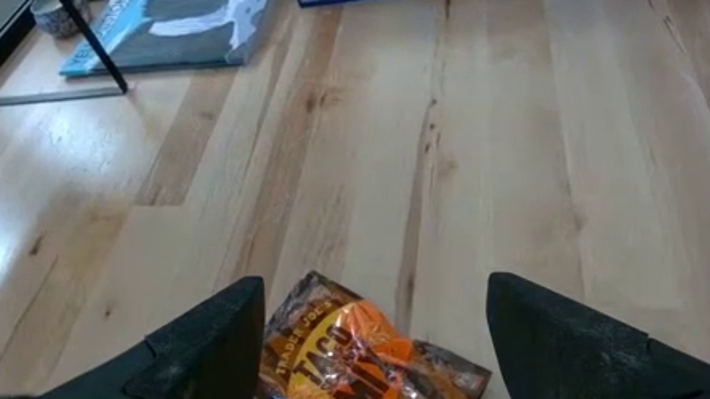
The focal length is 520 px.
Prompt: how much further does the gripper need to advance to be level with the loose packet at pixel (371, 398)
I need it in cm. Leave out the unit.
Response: 10.8

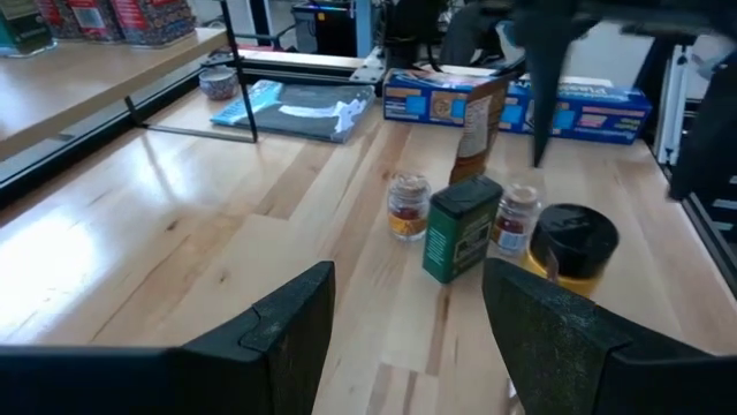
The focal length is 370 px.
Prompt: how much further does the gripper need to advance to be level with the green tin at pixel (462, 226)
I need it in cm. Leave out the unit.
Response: 16.8

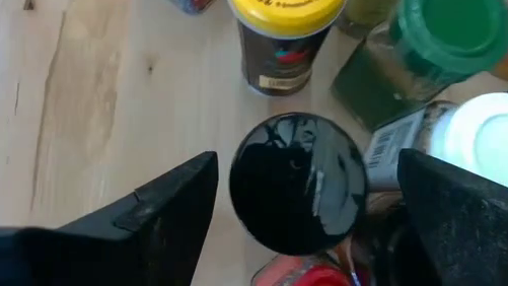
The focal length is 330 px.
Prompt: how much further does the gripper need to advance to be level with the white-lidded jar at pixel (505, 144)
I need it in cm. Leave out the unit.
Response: 0.5

